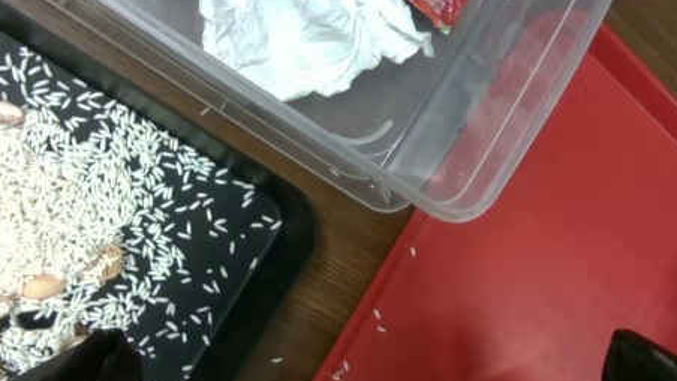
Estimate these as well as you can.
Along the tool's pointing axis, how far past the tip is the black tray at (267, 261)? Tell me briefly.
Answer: 5.8 inches forward.
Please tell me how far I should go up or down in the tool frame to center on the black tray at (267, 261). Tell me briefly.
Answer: Go 3.3 inches down.
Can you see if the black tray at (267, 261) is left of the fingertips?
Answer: Yes
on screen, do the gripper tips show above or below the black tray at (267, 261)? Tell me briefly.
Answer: In the image, the gripper tips are below the black tray at (267, 261).
